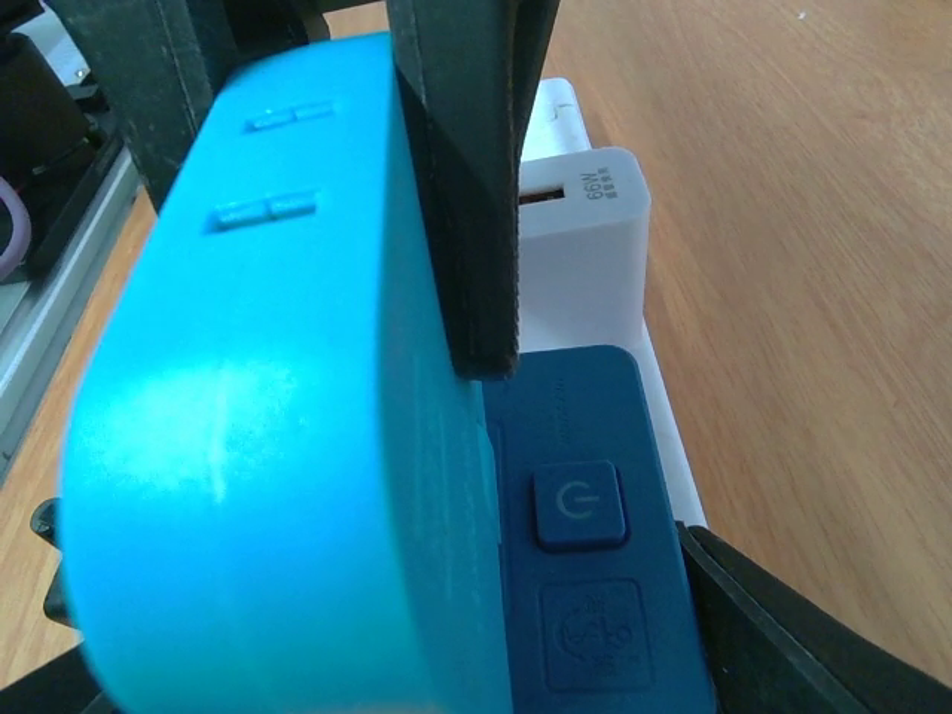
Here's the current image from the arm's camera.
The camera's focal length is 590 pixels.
What is the position of the power button relative to the gripper's fingertip point, as x, y, z in inches with camera axes x right, y down, z forward?
(0.5, -0.5, -0.6)
Quick one: the white USB adapter relative to the gripper fingertips, in inches, axes x right, y down, z forward?
(1.0, -2.5, 1.4)
Assuming camera axes x right, y down, z forward, what's the position vector of the plug with respect to the gripper fingertips, in inches?
(-0.4, -1.2, -2.6)
